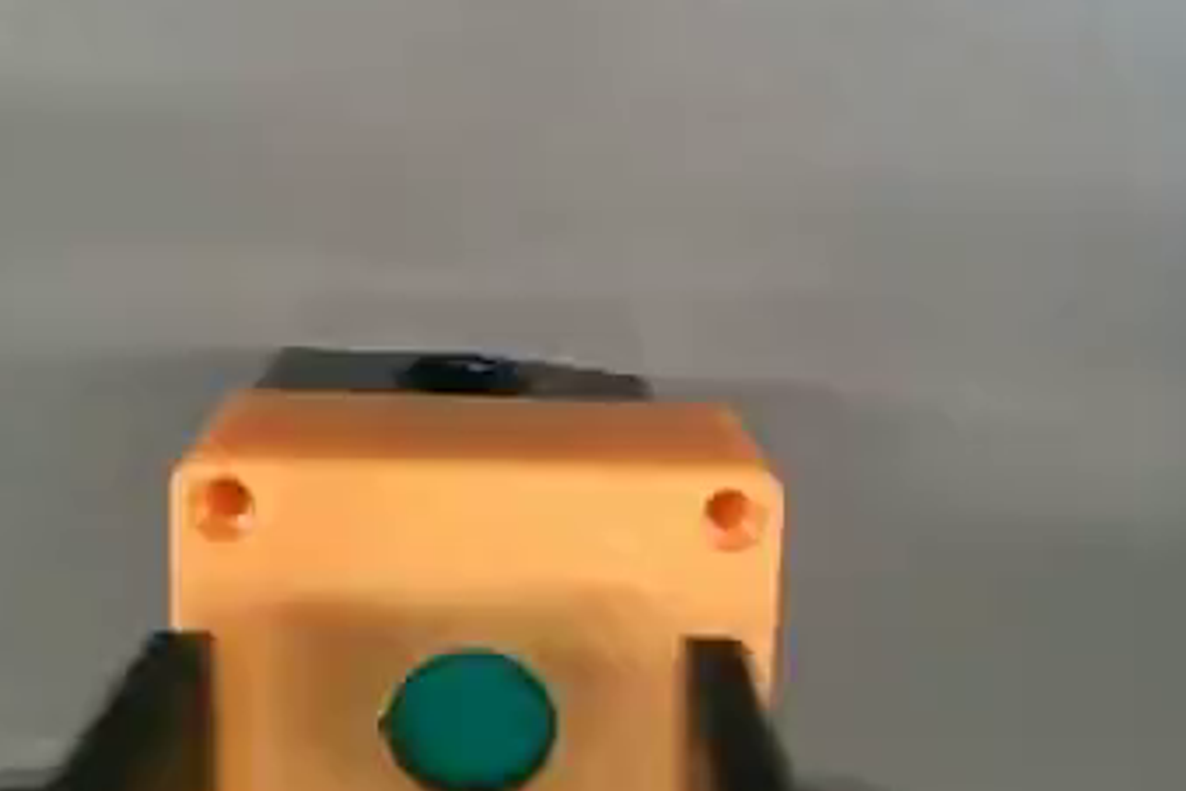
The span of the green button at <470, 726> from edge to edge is 2 centimeters.
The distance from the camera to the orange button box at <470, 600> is 17 centimeters.
